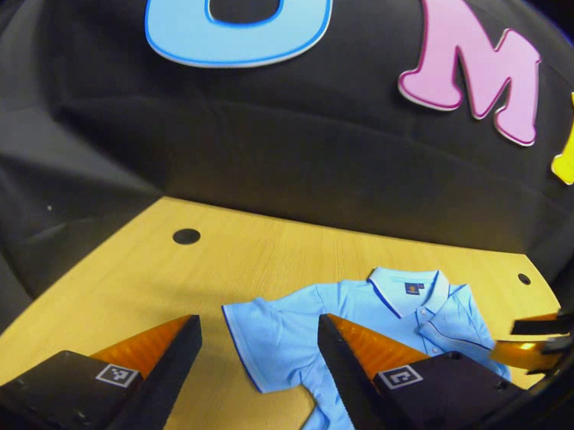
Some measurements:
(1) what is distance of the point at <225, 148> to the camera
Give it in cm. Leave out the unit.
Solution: 38.9
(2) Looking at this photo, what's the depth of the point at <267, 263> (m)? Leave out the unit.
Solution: 0.386
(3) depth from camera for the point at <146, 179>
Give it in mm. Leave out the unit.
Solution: 459
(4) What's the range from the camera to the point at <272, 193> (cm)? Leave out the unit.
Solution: 45.8
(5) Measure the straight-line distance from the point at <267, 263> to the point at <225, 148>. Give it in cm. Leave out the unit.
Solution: 22.4
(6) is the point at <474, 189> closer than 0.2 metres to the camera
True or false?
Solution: false
